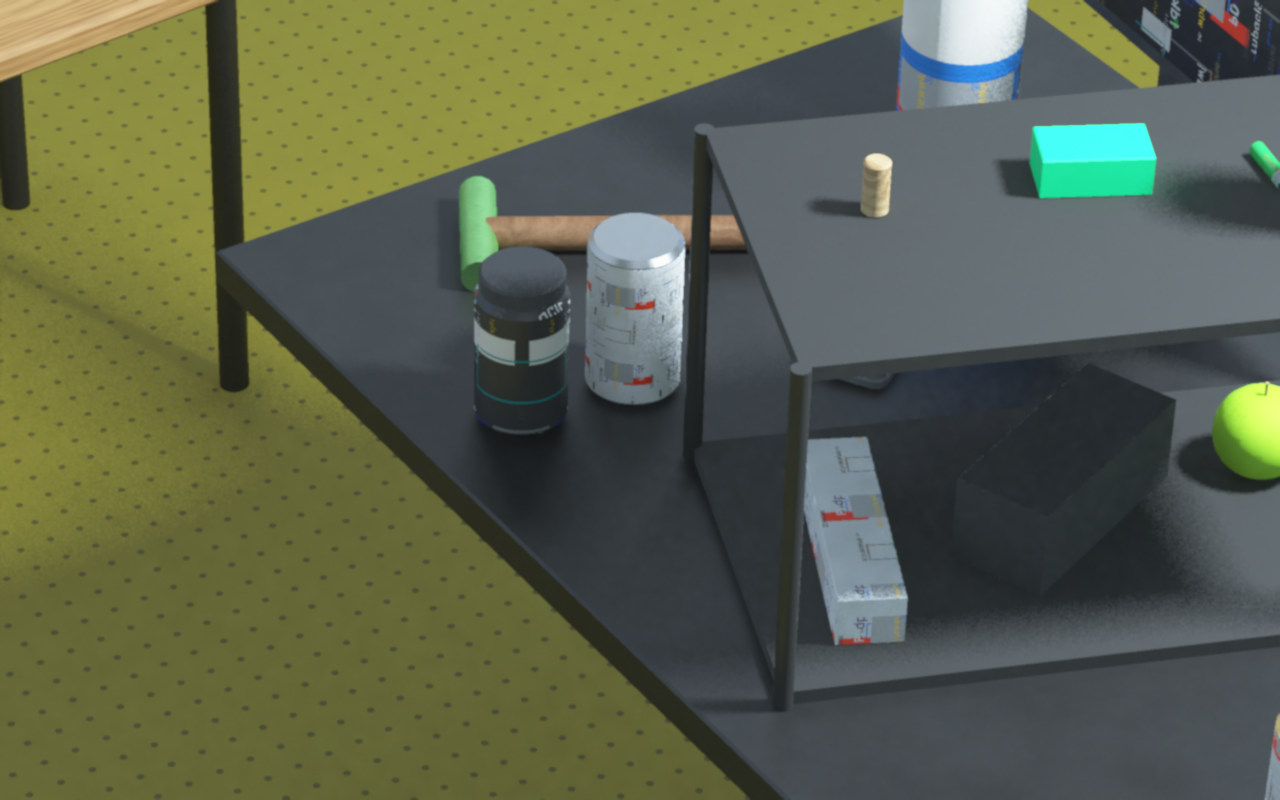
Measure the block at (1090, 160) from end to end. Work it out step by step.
Actual span: about 7.9 cm
Edge pixels: (1030, 162), (1155, 159)
Span in the image = sqrt((1155 - 1030)^2 + (162 - 159)^2) = 125 px
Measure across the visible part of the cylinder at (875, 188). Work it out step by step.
Actual span: about 4.0 cm
Edge pixels: (874, 216), (878, 154)
Span in the image = sqrt((878 - 874)^2 + (216 - 154)^2) = 62 px
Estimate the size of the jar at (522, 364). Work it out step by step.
Actual span: about 13.0 cm
Edge pixels: (522, 247), (522, 435)
Span in the image = 435 - 247 = 188 px
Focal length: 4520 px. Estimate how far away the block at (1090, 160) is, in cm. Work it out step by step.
Depth = focal length * actual span / span in the image = 4520 * 7.9 / 125 = 285.7 cm
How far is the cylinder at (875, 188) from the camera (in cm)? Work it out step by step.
Depth = focal length * actual span / span in the image = 4520 * 4.0 / 62 = 291.6 cm
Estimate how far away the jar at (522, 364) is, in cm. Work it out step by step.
Depth = focal length * actual span / span in the image = 4520 * 13.0 / 188 = 312.6 cm
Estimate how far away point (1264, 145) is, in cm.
291.1
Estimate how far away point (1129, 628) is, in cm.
292.7
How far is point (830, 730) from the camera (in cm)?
285.5
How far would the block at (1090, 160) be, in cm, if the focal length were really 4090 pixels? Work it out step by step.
Depth = focal length * actual span / span in the image = 4090 * 7.9 / 125 = 258.5 cm
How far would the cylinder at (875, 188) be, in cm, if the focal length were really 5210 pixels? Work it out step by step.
Depth = focal length * actual span / span in the image = 5210 * 4.0 / 62 = 336.1 cm
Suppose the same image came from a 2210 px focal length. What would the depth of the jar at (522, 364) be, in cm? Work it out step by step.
Depth = focal length * actual span / span in the image = 2210 * 13.0 / 188 = 152.8 cm
